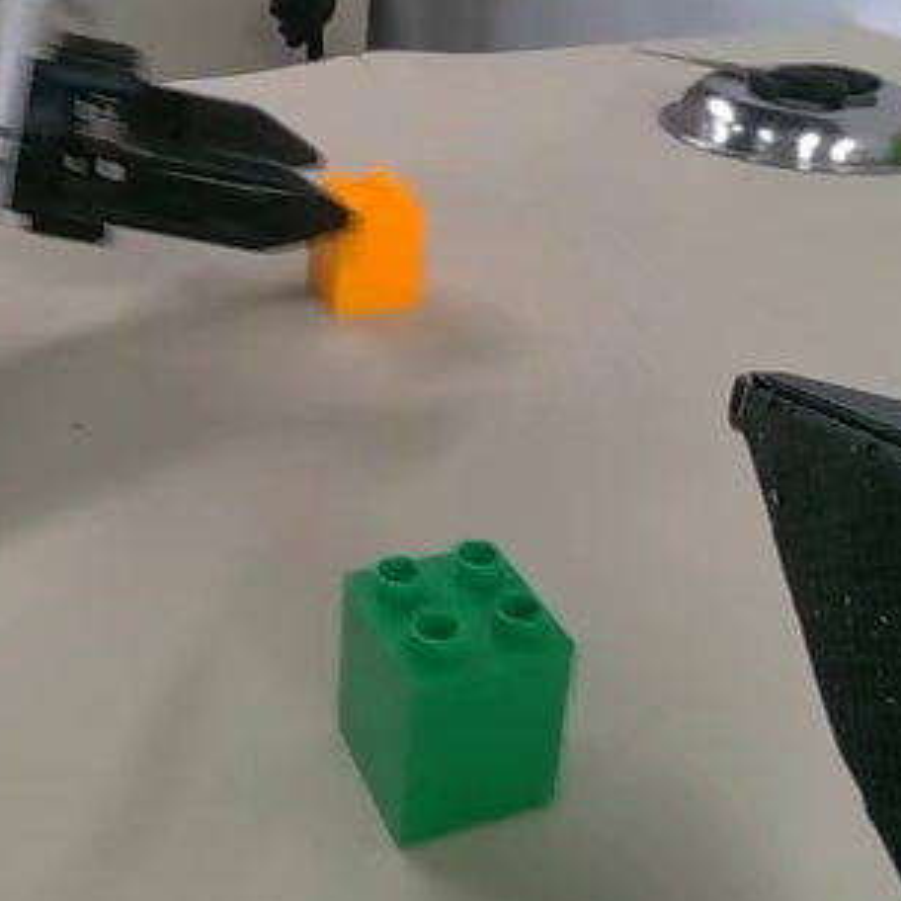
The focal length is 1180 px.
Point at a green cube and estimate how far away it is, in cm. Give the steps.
Location: (454, 692)
Endpoints: (417, 556), (498, 820)
Apparent size = √((498 - 417)² + (820 - 556)²) = 276 px
Real size ≈ 4.9 cm
Depth = focal length × real size / apparent size = 1180 × 4.9 / 276 = 20.9 cm
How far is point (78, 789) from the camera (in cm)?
21.7
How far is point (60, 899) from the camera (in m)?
0.196
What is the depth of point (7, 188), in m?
0.348
